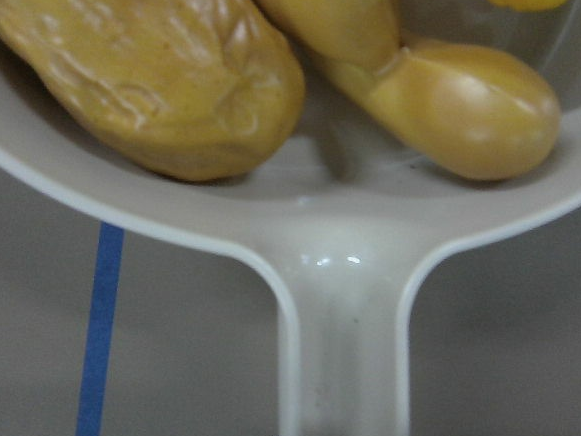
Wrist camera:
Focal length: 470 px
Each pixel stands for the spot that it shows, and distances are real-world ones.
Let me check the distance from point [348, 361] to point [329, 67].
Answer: 8.0 cm.
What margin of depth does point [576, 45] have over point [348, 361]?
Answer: 4.6 cm.
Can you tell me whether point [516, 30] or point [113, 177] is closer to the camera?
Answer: Point [113, 177].
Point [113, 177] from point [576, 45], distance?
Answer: 15.1 cm.
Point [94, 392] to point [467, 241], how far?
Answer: 16.7 cm.
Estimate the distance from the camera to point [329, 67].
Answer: 13.2 cm.
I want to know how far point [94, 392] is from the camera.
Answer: 19.6 cm.
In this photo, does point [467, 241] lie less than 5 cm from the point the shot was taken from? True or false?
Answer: False.
